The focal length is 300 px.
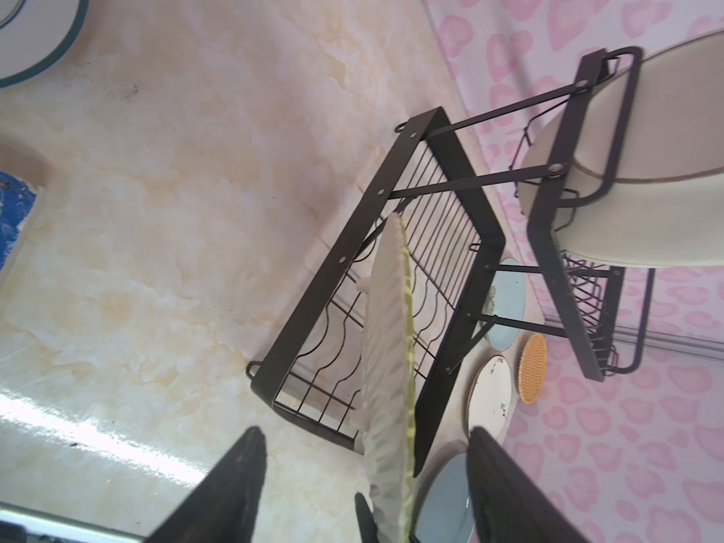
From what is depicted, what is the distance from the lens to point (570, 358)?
0.864m

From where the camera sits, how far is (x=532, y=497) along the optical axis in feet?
0.213

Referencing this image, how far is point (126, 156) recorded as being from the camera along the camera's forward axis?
10.05 inches

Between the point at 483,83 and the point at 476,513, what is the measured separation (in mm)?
633

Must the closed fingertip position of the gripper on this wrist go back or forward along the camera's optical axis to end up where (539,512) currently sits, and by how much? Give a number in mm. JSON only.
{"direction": "back", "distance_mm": 33}

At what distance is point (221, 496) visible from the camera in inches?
2.65

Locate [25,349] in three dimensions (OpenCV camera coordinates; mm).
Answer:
(-249, 53, 225)

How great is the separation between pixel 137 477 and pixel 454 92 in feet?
2.167

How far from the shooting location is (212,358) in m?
0.309

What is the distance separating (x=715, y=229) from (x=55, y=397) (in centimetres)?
44.9

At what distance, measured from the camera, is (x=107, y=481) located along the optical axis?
0.261 metres

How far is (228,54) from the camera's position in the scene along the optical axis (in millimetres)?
301

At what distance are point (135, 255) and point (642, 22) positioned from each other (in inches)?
25.63

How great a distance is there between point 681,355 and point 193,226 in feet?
3.472

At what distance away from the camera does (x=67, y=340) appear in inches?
9.41

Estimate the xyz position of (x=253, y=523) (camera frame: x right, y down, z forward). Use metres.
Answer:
(-0.030, 0.066, 0.085)

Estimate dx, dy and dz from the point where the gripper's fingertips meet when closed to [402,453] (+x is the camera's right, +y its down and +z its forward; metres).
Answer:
(0.013, 0.004, 0.004)

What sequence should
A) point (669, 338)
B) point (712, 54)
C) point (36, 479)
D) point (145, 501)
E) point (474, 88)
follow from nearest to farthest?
1. point (712, 54)
2. point (36, 479)
3. point (145, 501)
4. point (474, 88)
5. point (669, 338)

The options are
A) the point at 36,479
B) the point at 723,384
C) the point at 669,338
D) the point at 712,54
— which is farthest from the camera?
the point at 669,338

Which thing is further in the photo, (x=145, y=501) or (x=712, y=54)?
(x=145, y=501)

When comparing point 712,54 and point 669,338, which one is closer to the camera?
point 712,54

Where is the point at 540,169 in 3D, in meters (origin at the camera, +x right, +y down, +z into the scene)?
(0.140, -0.075, 0.237)

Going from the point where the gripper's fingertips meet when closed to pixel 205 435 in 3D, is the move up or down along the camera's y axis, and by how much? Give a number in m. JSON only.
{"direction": "down", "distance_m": 0.106}

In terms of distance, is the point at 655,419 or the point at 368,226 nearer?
the point at 368,226

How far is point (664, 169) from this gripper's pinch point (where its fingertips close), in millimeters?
234

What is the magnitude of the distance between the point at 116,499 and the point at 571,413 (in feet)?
3.063

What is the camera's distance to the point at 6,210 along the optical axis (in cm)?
19.3
